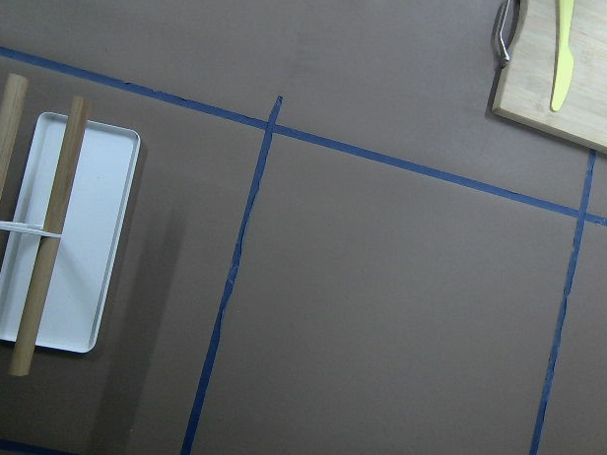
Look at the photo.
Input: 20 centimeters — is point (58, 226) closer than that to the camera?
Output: No
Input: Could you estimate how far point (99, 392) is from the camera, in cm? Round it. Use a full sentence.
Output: The distance between the lens and point (99, 392) is 48 centimeters.
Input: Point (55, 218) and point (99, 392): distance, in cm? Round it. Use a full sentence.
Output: A straight line from point (55, 218) to point (99, 392) would be 20 centimeters long.
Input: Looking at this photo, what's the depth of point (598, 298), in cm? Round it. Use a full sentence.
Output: In this image, the depth of point (598, 298) is roughly 57 centimeters.
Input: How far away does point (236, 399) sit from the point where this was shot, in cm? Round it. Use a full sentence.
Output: The depth of point (236, 399) is 50 centimeters.
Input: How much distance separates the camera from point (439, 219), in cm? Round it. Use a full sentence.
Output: The estimated depth of point (439, 219) from the camera is 54 centimeters.
